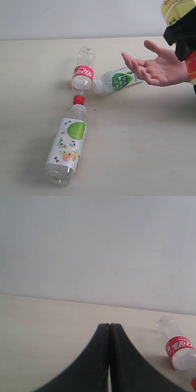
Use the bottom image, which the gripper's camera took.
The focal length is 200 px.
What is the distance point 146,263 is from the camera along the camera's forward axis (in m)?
0.667

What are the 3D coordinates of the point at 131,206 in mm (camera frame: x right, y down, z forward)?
(99, -265, 595)

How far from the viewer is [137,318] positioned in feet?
2.168

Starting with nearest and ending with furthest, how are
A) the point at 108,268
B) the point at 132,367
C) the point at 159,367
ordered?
the point at 132,367
the point at 159,367
the point at 108,268

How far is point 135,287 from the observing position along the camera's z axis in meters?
0.701

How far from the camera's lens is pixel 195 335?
618 mm

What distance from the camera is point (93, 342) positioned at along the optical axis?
93mm

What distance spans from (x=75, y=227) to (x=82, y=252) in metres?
0.077

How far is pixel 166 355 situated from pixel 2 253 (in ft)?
1.825

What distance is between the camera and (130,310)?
703mm

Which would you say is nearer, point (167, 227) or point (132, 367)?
point (132, 367)

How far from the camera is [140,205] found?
59.6 centimetres

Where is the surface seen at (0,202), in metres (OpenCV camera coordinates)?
(-0.274, -0.259, 0.579)

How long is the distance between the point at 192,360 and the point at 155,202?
452 millimetres

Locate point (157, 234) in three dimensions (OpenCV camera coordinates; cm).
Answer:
(19.0, -19.0, 63.4)

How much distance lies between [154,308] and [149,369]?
2.273ft

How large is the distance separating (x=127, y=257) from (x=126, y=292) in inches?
4.93

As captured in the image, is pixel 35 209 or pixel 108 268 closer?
pixel 35 209

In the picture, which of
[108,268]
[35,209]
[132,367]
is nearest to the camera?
[132,367]

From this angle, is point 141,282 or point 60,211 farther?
point 141,282

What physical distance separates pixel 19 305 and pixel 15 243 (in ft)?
0.618

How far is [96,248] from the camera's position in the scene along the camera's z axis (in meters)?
0.639

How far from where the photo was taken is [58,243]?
62.7cm
